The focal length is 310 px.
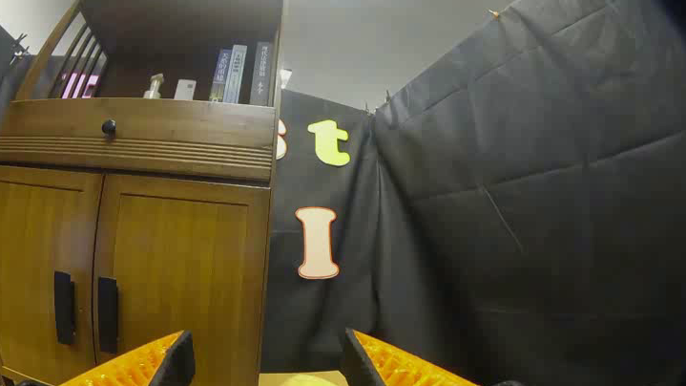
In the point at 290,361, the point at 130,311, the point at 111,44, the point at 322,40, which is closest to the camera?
the point at 130,311

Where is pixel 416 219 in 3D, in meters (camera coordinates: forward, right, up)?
(1.109, 0.274, -0.105)

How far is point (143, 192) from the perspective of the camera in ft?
1.292

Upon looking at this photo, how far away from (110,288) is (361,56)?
5.934ft

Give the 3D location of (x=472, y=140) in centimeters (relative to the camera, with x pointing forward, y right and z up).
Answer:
(88.6, 40.9, 18.0)

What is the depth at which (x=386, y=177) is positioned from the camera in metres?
1.391

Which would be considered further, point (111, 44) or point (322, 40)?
point (322, 40)

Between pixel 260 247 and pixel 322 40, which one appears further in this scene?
pixel 322 40

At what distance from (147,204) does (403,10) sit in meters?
1.904

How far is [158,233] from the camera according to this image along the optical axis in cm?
39.2

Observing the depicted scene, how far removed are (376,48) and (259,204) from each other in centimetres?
165.6

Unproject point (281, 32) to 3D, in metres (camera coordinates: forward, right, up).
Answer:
(0.609, -0.117, 0.417)

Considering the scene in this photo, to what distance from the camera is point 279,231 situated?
1.186 m

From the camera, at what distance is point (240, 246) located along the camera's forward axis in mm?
433

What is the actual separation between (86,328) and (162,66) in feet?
2.817

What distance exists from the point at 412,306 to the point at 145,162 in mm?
962

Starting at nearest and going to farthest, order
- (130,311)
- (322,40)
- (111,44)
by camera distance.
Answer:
(130,311)
(111,44)
(322,40)

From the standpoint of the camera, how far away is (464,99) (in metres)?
0.944

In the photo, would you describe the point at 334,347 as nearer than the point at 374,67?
Yes

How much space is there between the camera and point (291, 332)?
1.111m

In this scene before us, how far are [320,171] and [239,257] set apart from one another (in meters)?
0.966

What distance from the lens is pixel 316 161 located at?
1.377 m

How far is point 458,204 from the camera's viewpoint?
2.968 ft
